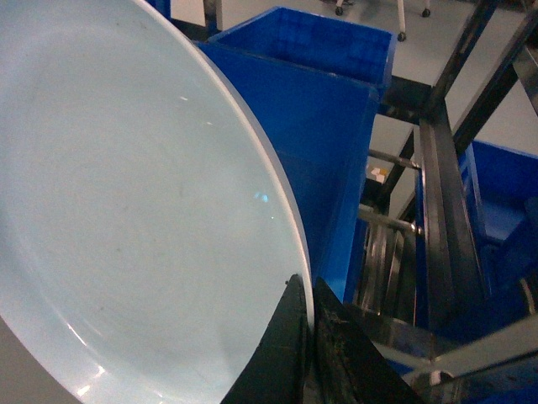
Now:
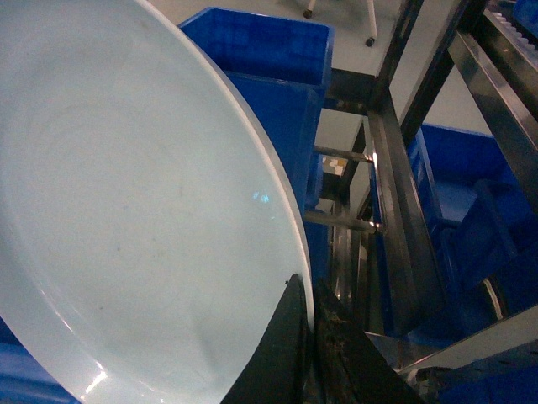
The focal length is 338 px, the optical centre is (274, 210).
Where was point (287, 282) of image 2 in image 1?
on the gripper
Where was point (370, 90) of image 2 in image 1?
[424, 99]
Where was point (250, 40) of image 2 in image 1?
[312, 41]
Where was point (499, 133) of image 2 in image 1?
out of view
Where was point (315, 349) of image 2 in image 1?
on the gripper
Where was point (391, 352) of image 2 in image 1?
[423, 344]
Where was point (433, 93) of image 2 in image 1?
[490, 108]
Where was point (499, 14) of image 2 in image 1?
out of view
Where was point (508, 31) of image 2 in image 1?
out of view
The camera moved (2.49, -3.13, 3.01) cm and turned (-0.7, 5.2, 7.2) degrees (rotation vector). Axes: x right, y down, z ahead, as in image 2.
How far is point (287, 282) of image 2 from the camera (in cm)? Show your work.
Match in image 1: it moves with the camera, so can't triangulate
Depth ~ 9.8 cm
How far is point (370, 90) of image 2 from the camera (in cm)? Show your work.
Match in image 1: (424, 99)
Lens distortion: small
With the camera's turn undone = (424, 99) rotated by (0.7, -5.2, -7.2) degrees = (375, 83)
Disparity in y = 83 - 90 = -7 px, too small to triangulate
Depth ~ 90.9 cm
